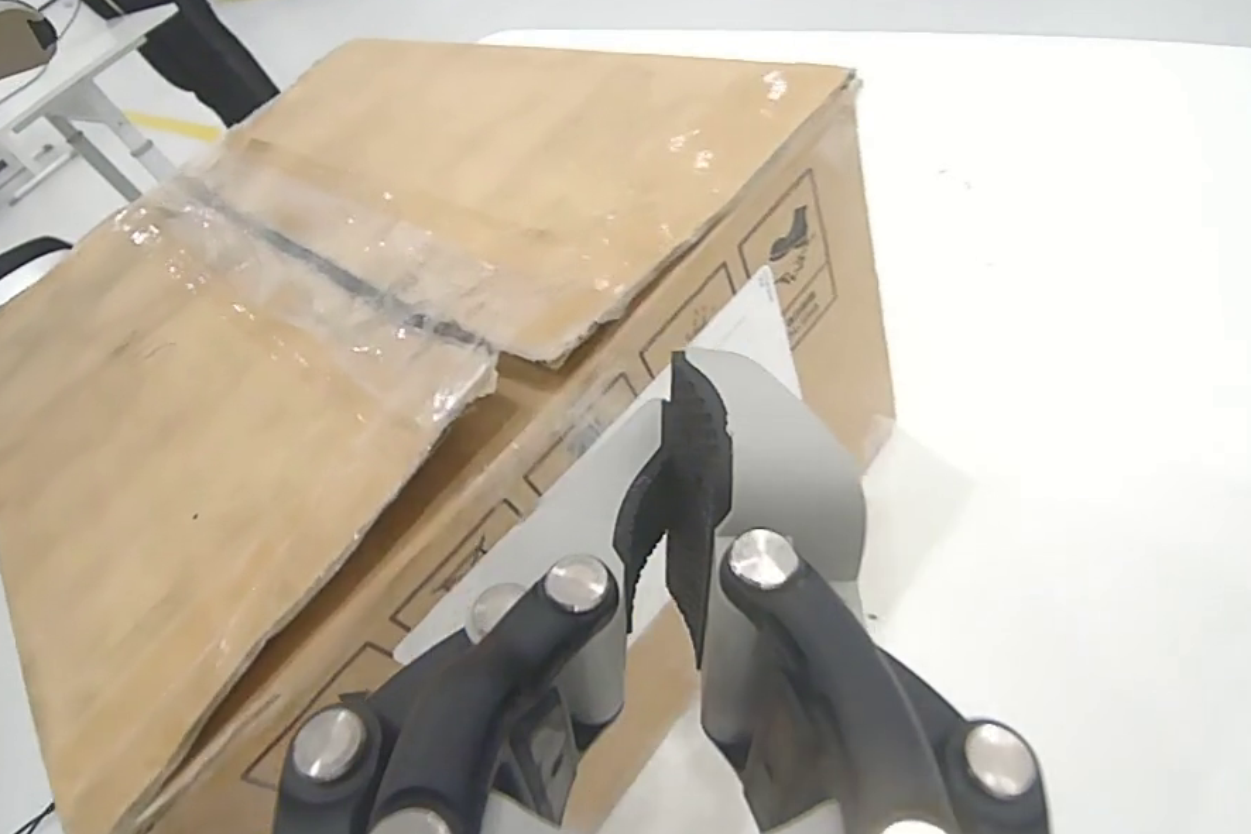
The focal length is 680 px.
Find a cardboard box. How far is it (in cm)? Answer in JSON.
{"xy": [236, 479], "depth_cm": 15.5}
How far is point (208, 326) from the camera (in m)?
0.203
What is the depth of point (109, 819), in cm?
11.2
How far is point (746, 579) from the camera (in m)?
0.084
